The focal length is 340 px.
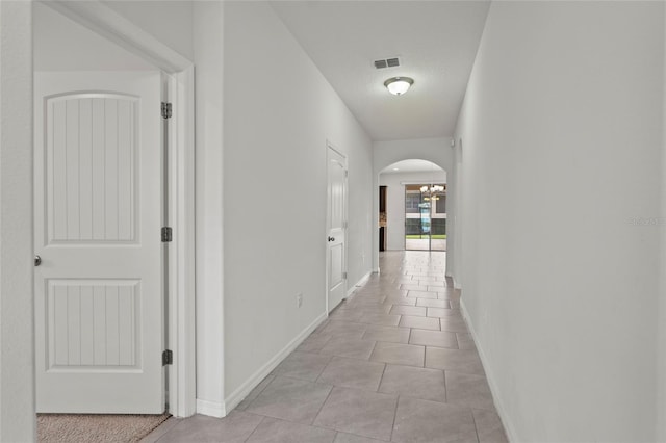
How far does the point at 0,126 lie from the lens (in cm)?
102

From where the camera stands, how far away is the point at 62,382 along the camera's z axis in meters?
2.04

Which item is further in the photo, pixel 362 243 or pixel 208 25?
pixel 362 243

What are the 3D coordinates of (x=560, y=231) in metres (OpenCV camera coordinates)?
(0.78, 0.03, 1.18)

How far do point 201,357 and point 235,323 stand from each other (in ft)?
0.89

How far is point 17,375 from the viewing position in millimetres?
1070

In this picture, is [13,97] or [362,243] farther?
[362,243]

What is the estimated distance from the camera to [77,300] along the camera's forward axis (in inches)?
81.0

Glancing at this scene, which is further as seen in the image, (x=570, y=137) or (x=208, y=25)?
(x=208, y=25)

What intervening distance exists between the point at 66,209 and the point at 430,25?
3.07m

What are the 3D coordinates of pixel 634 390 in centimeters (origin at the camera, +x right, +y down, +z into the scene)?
(66, 37, 76)

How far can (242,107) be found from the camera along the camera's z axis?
2.31m

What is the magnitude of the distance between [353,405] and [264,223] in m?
1.40

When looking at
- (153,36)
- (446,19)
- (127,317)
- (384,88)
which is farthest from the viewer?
(384,88)

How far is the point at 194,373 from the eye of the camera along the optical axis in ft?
6.84

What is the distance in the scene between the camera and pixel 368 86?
14.3 feet

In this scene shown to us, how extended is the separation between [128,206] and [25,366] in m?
1.14

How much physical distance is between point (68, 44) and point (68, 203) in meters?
0.95

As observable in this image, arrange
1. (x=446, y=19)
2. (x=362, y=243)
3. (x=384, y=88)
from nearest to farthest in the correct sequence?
(x=446, y=19), (x=384, y=88), (x=362, y=243)

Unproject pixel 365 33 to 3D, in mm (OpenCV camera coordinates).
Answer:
(295, -1692, 3105)

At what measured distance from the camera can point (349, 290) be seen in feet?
17.5

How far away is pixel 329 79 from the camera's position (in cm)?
414

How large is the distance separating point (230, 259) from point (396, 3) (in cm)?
229
